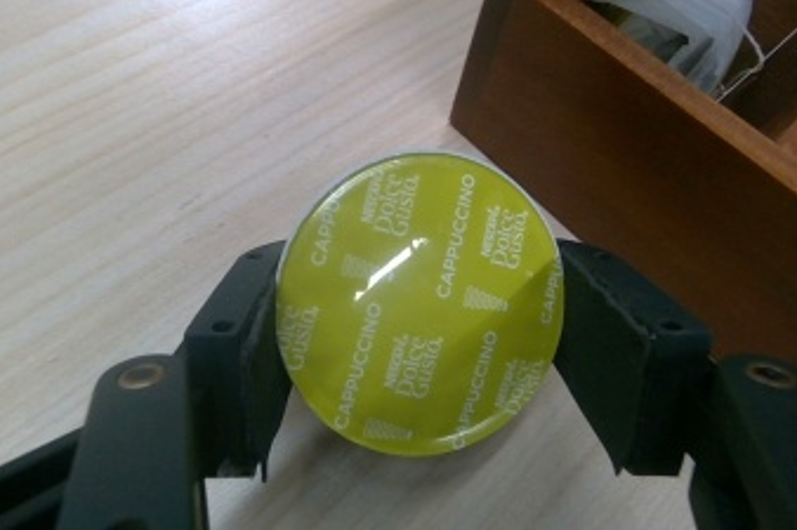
I'm curious how wide the yellow Dolce Gusto capsule is. Answer: about 4.6 centimetres
